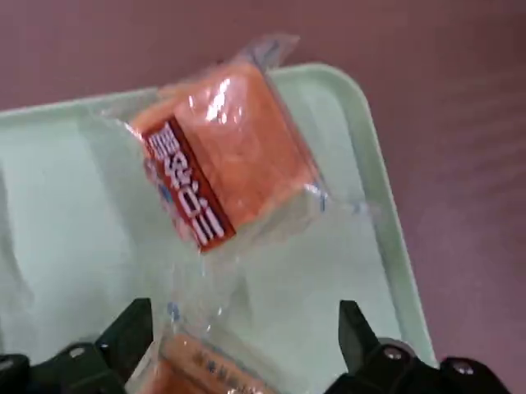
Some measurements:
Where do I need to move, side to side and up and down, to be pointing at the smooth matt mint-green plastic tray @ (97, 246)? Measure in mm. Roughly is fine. 88 to the left, 21 up
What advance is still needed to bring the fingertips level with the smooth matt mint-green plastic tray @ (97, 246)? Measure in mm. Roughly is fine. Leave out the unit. 27
